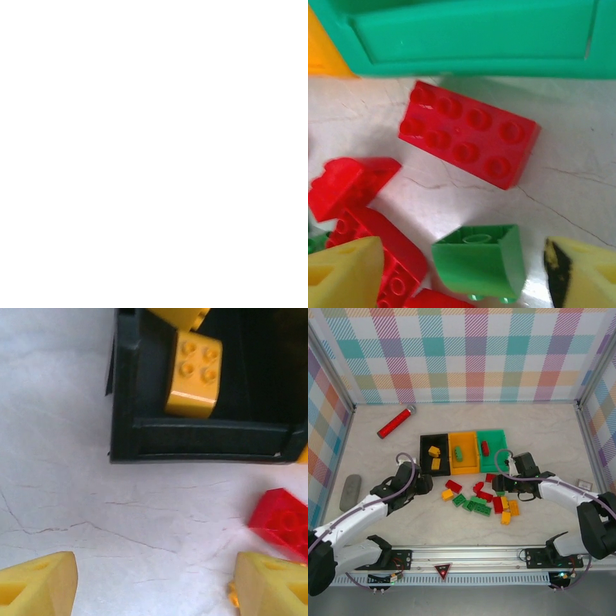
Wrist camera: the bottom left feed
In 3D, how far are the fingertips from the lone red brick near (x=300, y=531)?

The distance from the fingertips to the lone red brick near (x=300, y=531) is 13.1 centimeters.

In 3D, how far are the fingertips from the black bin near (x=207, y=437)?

The distance from the fingertips to the black bin near (x=207, y=437) is 8.6 centimeters.

